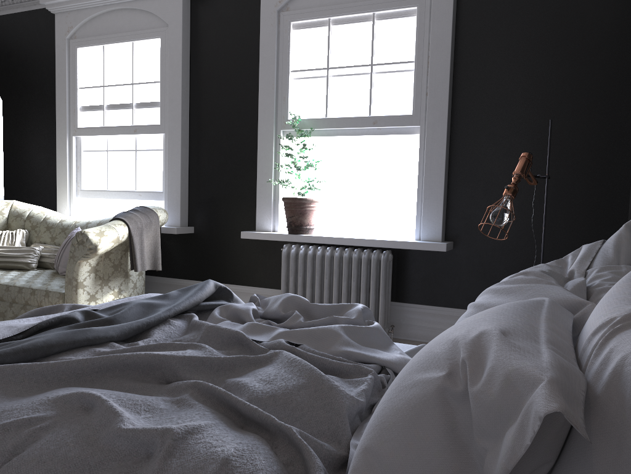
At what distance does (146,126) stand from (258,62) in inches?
57.9

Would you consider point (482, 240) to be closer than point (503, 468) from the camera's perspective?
No

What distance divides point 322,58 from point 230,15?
1.21m

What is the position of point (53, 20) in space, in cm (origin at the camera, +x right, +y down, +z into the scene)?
(-315, -274, 658)

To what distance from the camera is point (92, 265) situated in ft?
14.7

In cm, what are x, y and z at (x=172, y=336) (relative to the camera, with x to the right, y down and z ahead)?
(-57, 36, 219)

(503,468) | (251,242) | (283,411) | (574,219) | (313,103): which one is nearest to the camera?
(503,468)

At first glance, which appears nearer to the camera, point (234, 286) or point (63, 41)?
point (234, 286)

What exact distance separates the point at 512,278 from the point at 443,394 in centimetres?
97

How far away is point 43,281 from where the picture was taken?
16.0 ft

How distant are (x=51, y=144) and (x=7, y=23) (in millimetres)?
1709

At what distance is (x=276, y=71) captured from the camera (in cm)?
526

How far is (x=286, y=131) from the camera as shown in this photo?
17.4 feet

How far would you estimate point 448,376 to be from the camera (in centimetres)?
102

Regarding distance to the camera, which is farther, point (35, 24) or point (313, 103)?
point (35, 24)

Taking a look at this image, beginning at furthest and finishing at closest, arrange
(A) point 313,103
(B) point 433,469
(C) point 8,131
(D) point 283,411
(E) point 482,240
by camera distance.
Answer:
(C) point 8,131, (A) point 313,103, (E) point 482,240, (D) point 283,411, (B) point 433,469

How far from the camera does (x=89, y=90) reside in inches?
248

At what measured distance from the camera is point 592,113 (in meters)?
4.26

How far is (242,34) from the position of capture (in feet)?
18.1

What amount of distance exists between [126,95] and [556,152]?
447 cm

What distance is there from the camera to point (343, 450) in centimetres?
131

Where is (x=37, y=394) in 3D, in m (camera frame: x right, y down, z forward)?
(-0.78, 0.41, 1.54)

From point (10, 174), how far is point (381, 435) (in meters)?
7.37
